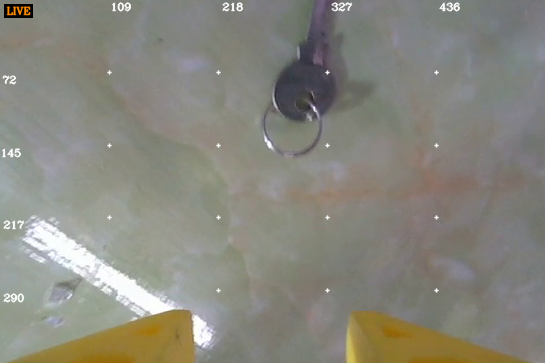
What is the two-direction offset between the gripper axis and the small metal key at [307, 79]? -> Right: 1.0 centimeters, up: 3.8 centimeters.
